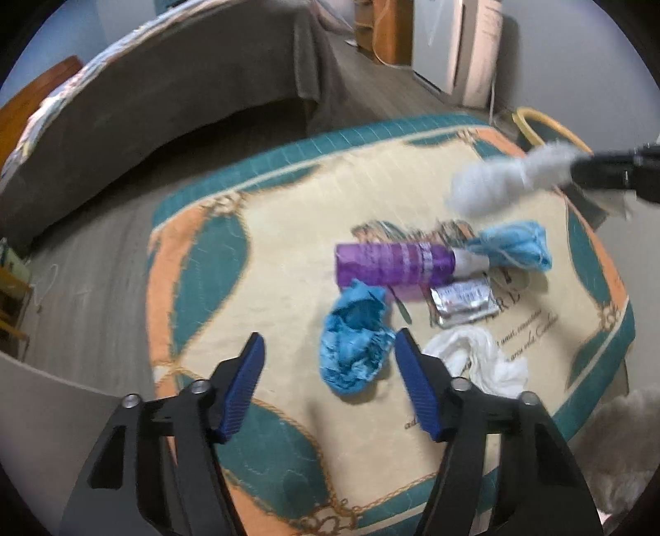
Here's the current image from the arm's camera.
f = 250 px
the patterned rug located at 256,256 distance to camera (mm)	214
depth reading for the purple bottle located at 394,266 (mm)	172
est. distance the white crumpled tissue located at 483,359 to the patterned rug located at 256,256 (mm)	196
the flattened silver wrapper located at 462,305 or the crumpled blue glove located at 355,346 farther away	flattened silver wrapper
